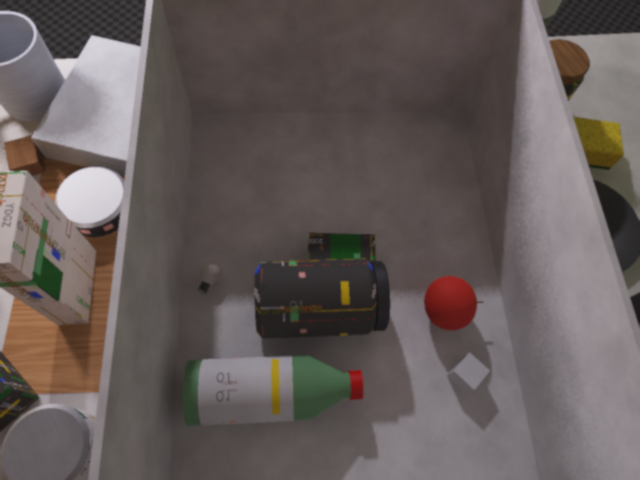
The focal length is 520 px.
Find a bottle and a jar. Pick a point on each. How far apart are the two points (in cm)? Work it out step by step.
Bottle: at (263, 389), depth ≈ 51.0 cm
Jar: at (321, 298), depth ≈ 53.5 cm
Offset across the image ≈ 10.4 cm
Depth offset = 53.5 - 51.0 = 2.5 cm
Total distance = √(offset across the image² + depth offset²) = √(10.4² + 2.5²) = 10.7 cm
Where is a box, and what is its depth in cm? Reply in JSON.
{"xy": [43, 252], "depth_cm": 49.2}
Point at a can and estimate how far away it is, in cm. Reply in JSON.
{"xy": [49, 445], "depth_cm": 44.2}
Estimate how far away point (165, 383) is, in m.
0.525
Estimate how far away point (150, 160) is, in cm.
48.9
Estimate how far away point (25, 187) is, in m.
0.463
